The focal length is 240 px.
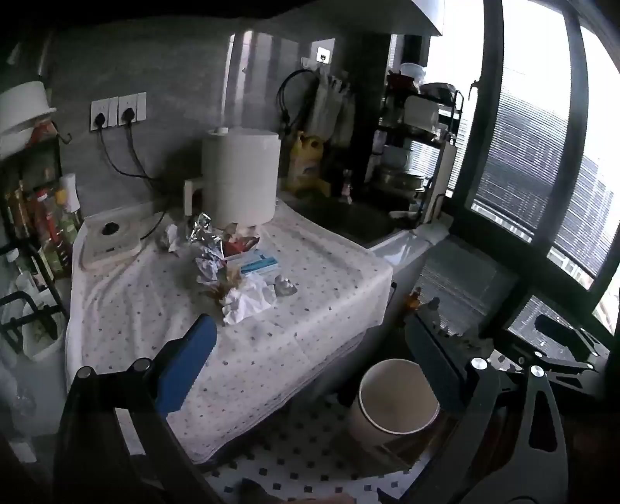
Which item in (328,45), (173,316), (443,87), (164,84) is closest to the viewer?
(173,316)

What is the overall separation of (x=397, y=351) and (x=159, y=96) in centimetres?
147.6

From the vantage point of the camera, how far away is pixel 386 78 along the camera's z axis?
0.726 m

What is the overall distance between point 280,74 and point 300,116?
194 mm

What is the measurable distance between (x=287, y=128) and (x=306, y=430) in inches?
53.67

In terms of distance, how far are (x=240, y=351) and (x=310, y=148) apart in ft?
2.562

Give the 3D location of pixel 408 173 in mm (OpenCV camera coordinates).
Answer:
(383, -294, 839)

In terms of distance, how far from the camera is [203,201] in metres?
0.604

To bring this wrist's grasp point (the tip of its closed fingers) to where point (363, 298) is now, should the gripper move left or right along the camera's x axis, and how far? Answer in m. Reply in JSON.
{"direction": "right", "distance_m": 0.119}

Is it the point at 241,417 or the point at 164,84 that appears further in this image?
the point at 164,84

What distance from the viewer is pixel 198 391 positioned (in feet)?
0.912

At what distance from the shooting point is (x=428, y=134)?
2.384 feet

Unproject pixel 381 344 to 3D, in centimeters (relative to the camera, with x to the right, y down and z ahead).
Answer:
(39.4, 51.8, 118.7)

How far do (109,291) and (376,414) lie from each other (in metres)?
0.809

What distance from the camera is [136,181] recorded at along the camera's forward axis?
1.849ft

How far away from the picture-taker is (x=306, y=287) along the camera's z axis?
480 millimetres

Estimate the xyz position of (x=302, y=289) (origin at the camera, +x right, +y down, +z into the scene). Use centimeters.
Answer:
(-1.5, 8.1, 47.3)

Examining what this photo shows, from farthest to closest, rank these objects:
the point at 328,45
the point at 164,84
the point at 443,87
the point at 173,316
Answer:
the point at 328,45, the point at 443,87, the point at 164,84, the point at 173,316

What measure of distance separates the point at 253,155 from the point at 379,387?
78.6cm

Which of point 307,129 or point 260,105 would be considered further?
point 307,129

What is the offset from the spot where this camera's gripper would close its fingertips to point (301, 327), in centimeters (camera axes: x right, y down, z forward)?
(-1.3, 10.1, 26.7)

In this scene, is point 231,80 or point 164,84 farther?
point 231,80

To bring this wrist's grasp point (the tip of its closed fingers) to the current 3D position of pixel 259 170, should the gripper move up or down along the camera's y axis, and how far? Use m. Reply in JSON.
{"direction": "up", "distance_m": 0.233}

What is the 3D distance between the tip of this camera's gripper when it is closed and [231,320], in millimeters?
275

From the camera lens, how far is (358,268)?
21.72 inches

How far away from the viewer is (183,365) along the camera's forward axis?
76 millimetres

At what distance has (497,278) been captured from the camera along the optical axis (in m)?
0.783
